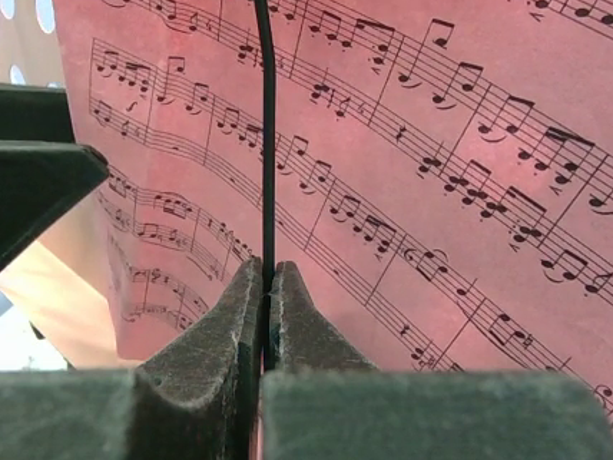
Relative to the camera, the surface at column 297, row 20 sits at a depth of 14.2 centimetres.
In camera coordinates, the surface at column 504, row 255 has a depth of 13.1 centimetres.
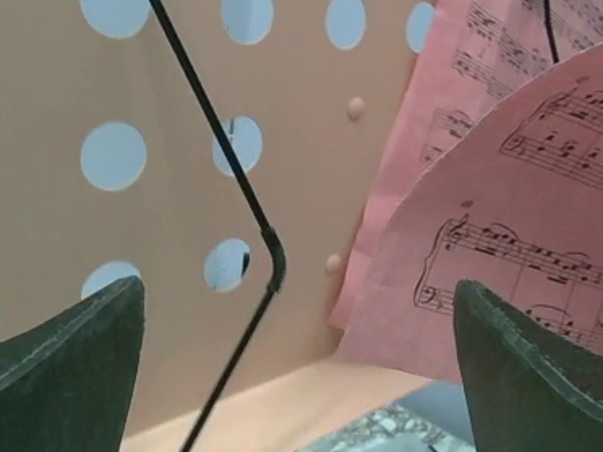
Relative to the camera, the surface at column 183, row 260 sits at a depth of 21.2 centimetres.
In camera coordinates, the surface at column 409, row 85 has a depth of 25.6 centimetres.
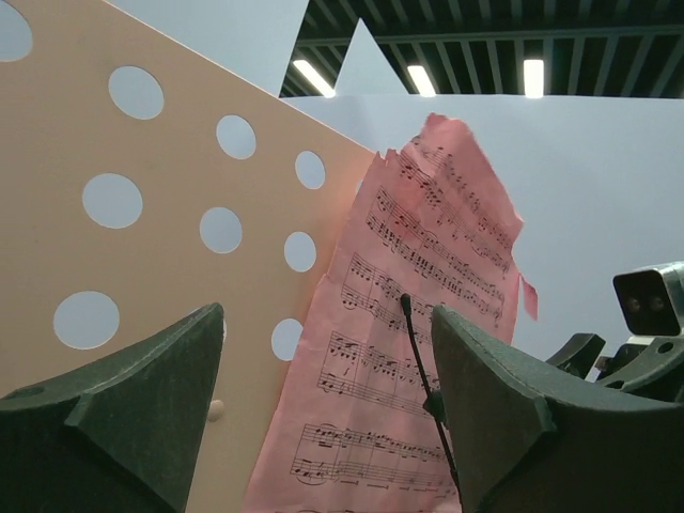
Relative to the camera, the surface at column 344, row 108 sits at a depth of 77.4 centimetres.
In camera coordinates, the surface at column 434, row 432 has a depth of 28.5 centimetres.
